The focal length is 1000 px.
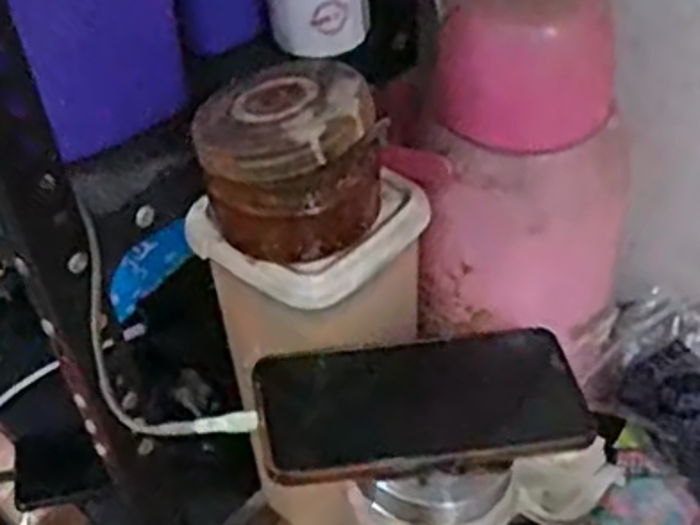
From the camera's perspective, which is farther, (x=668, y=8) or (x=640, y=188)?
(x=640, y=188)

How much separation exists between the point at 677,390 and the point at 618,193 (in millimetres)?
117

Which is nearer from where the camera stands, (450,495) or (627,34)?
(450,495)

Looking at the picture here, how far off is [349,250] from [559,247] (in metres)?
0.115

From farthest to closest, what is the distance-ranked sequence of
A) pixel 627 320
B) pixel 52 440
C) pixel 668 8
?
1. pixel 52 440
2. pixel 627 320
3. pixel 668 8

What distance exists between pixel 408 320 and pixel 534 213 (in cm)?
11.1

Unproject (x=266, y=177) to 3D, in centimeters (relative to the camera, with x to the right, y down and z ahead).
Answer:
(-3.9, -4.0, 46.6)

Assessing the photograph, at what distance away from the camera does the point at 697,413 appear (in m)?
0.559

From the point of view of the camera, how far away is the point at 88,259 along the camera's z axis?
51.2 cm

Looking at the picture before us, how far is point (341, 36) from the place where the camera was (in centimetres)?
57.9

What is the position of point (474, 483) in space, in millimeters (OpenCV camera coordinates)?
(61, 109, 497)

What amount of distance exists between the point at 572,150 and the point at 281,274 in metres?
0.159

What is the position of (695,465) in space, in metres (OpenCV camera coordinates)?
(0.188, 0.110, 0.554)

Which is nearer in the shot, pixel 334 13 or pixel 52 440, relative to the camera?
pixel 334 13

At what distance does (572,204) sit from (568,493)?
0.175 m

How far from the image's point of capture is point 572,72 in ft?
1.628

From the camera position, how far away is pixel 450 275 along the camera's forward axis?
575 mm

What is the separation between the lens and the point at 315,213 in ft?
1.569

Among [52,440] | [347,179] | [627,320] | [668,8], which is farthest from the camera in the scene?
[52,440]

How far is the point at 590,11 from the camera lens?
494 mm

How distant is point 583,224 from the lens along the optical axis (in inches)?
20.98

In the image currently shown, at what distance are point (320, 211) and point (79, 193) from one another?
0.126m

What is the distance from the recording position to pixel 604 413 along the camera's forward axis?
61.0 cm
